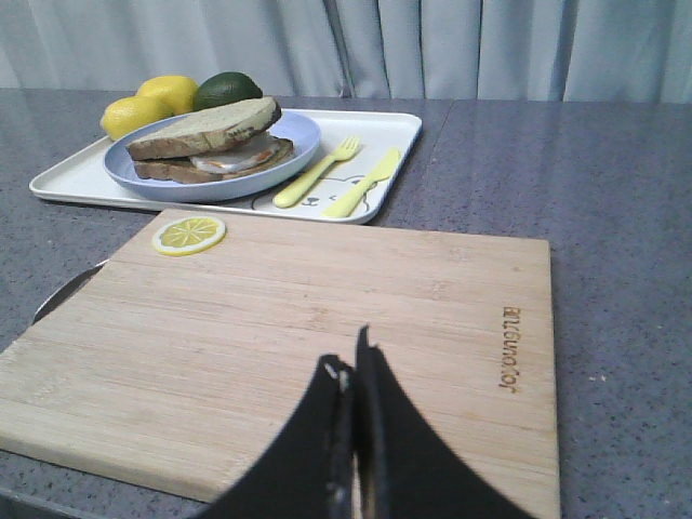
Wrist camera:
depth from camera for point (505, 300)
Maybe 34.4 cm.
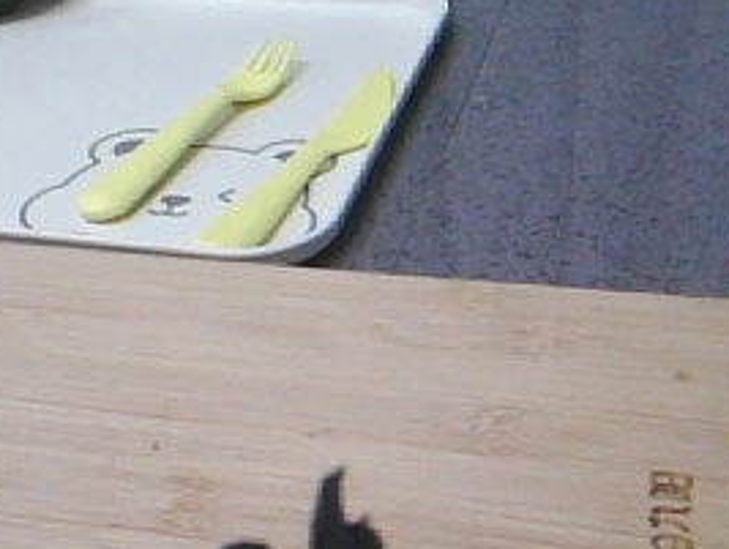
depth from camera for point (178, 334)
Maybe 40.7 cm.
